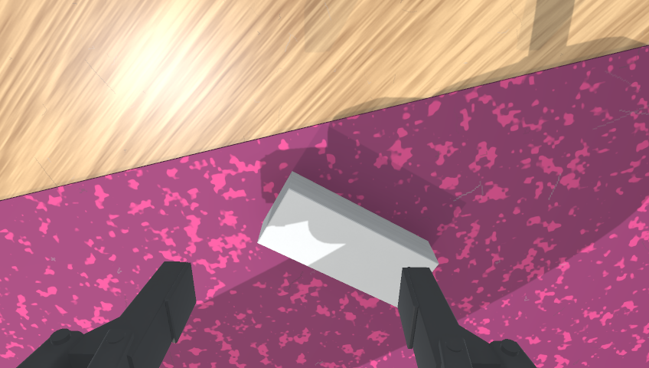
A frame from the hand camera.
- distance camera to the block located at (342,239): 191 mm.
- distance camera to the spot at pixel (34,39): 175 mm.
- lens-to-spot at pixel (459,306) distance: 238 mm.
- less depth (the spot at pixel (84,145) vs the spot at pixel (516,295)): The spot at pixel (84,145).
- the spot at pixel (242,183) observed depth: 203 mm.
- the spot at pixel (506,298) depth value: 236 mm.
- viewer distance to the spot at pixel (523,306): 239 mm.
